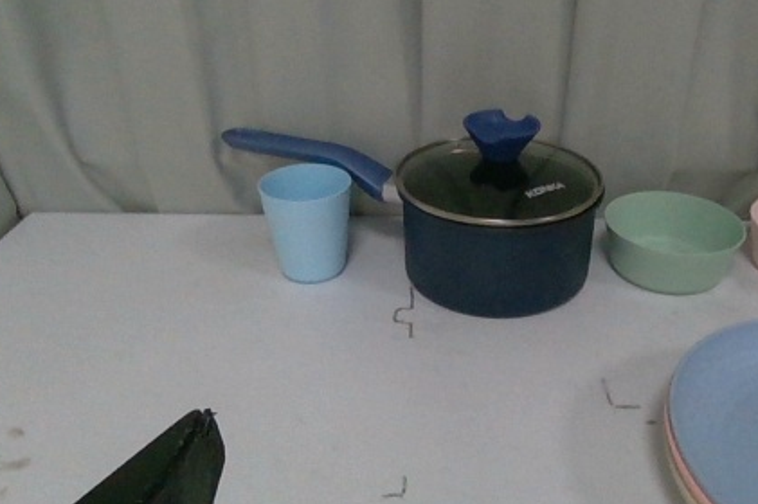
To fit around the green bowl, the fingers should spread 11cm.
When the blue plate and the green bowl are compared by distance to the camera, the closer is the blue plate.
